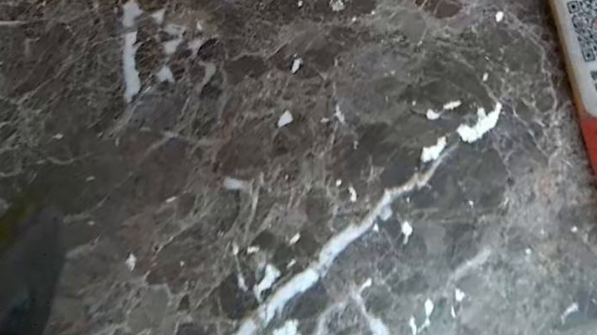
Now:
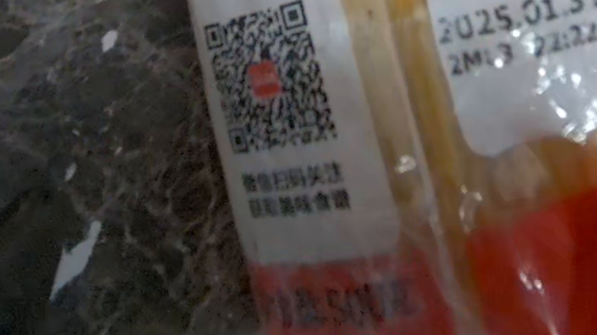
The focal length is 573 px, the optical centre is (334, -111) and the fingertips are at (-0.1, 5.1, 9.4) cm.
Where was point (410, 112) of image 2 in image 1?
out of view
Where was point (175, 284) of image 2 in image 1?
[539, 141]
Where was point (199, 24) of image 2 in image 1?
[562, 2]
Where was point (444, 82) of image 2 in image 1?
out of view
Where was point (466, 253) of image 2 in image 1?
out of view
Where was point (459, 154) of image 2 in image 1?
out of view
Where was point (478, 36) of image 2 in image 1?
out of view
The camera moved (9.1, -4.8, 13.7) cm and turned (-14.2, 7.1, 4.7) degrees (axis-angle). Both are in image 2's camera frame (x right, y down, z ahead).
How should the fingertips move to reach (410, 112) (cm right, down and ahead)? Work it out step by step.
In image 1: out of view, so can't triangulate
Depth ≈ 9.6 cm
Right of the camera ≈ 1.3 cm
Down from the camera ≈ 3.5 cm
From the fingertips = (right, down, depth) - fingertips = (1.3, 3.5, 9.6) - (-0.1, 5.1, 9.4) = (1.4, -1.6, 0.2) cm
Between the fingers? maybe
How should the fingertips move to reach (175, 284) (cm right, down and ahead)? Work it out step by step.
In image 1: (539, 141)
Lens distortion: small
With the camera's turn undone = (539, 141) rotated by (14.2, -7.1, -4.7) degrees = (463, -33)
Shift in y = -33 - 284 = -317 px
Pixels from centre = -33 - (-111) = 78 px
Depth = (focal length × move down - pixels from centre × move ahead) / shift = (573 × (-4.8) - 78 × 13.7) / (-317) = (-2750.4 - 1068.6) / (-317) = -3819 / (-317) = 12.0 cm
Right of the camera ≈ -3.4 cm
Down from the camera ≈ 7.7 cm
From the fingertips = (right, down, depth) - fingertips = (-3.4, 7.7, 12.0) - (-0.1, 5.1, 9.4) = (-3.3, 2.6, 2.6) cm
Between the fingers? no
